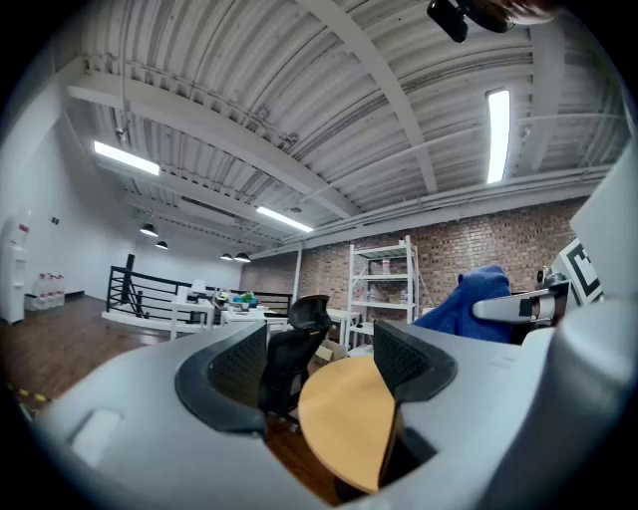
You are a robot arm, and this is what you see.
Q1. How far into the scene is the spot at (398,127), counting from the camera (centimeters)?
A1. Around 132.6 centimeters.

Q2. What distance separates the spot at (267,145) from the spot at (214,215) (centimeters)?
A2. Around 265.1 centimeters.

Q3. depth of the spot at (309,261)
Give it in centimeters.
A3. Around 425.2 centimeters.

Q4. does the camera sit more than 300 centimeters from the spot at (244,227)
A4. Yes.

